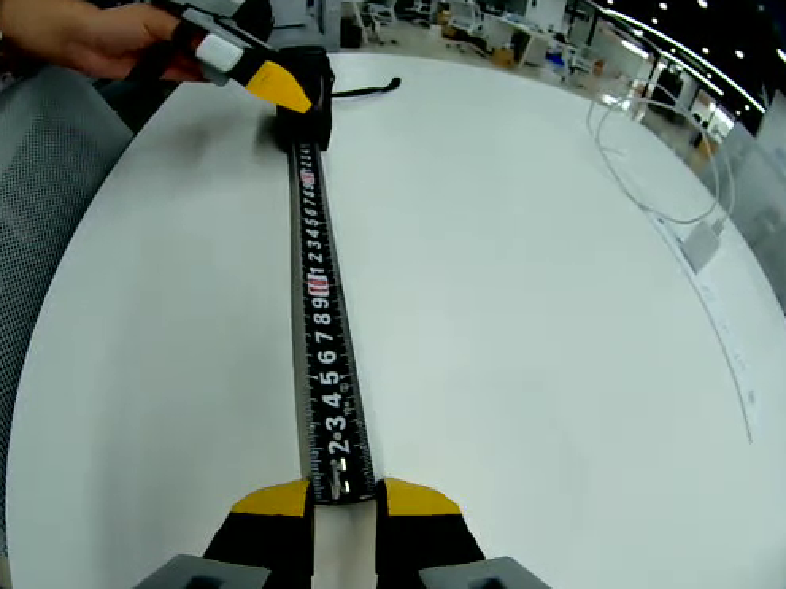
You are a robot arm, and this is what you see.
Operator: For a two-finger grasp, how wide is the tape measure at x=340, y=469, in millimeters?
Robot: 25 mm
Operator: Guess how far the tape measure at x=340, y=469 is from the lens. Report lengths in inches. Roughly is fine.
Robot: 4 in
